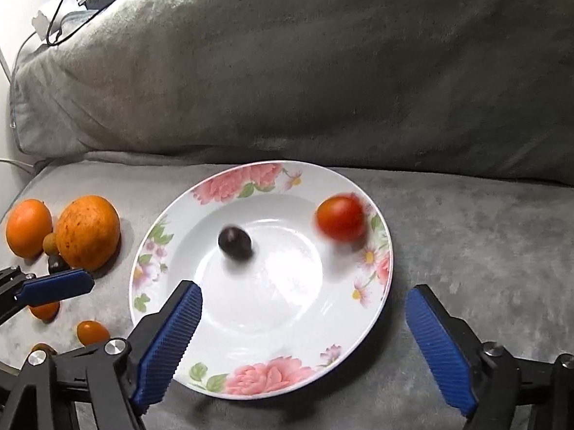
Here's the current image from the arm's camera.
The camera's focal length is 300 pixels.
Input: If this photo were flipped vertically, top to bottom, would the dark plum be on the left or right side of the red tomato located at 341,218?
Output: Left.
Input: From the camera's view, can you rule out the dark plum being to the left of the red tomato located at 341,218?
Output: No.
